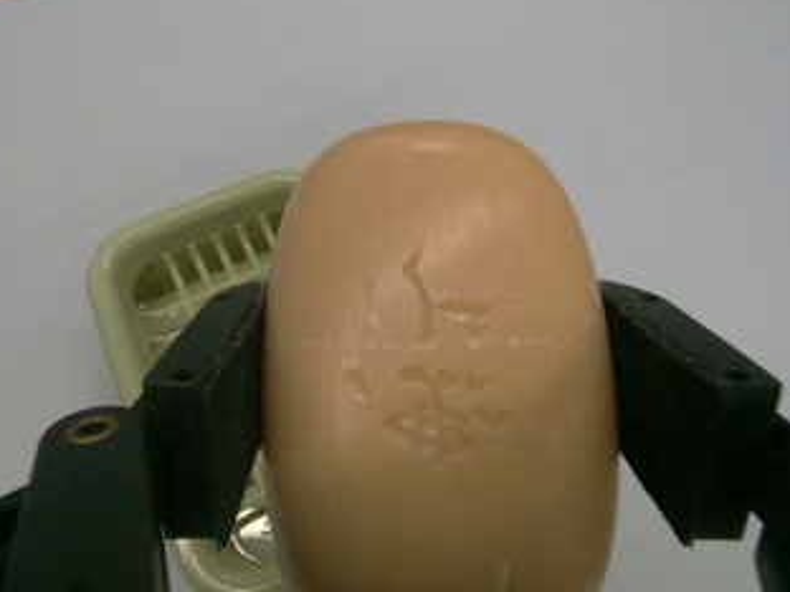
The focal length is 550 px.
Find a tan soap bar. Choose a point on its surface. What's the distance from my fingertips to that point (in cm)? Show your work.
Where the fingertips would meet: pixel (419, 325), depth ≈ 11.4 cm
Tan soap bar: pixel (441, 441), depth ≈ 7.0 cm
Ahead = object depth - fingertip depth = 7.0 - 11.4 = -4.4 cm
Right of the fingertips ≈ -0.1 cm
Down from the fingertips ≈ 1.2 cm
Total distance = √(ahead² + right² + down²) = √((-4.4)² + (-0.1)² + 1.2²) = 4.6 cm
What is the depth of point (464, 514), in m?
0.069
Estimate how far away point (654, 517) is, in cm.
17.2
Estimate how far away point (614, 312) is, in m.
0.086
